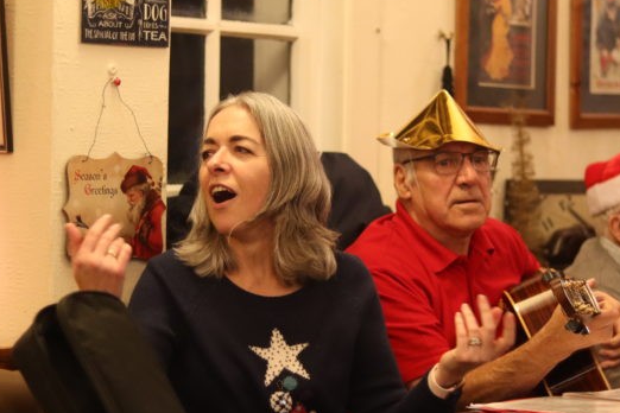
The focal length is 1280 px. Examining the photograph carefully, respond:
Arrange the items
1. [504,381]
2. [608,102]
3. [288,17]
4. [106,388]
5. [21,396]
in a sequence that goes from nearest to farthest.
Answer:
[106,388] → [21,396] → [504,381] → [288,17] → [608,102]

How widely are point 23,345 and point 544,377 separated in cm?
140

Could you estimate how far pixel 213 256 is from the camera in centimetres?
262

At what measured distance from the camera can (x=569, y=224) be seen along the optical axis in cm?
459

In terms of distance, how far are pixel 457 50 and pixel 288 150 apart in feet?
5.59

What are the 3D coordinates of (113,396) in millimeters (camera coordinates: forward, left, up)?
(2045, 312, -303)

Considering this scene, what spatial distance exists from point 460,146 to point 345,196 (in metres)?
0.38

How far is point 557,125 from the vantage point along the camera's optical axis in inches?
184

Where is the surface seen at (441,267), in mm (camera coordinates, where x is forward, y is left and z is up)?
(3190, -328, -153)

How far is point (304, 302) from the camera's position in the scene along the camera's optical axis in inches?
104

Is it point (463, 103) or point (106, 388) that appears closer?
point (106, 388)

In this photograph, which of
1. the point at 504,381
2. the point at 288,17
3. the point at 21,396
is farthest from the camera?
the point at 288,17

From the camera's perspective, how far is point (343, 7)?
3.89 m

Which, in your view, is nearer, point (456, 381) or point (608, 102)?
point (456, 381)

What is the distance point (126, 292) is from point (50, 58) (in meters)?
0.59

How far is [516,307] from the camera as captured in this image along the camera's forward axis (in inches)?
120

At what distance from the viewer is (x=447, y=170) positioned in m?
3.27

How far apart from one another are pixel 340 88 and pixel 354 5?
254 millimetres

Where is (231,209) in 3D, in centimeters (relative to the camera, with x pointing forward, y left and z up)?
(266, 16, -1)

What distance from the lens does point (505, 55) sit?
4.45 m

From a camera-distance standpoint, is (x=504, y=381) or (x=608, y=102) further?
(x=608, y=102)

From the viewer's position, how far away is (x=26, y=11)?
296 centimetres

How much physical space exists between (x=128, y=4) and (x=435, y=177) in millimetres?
878
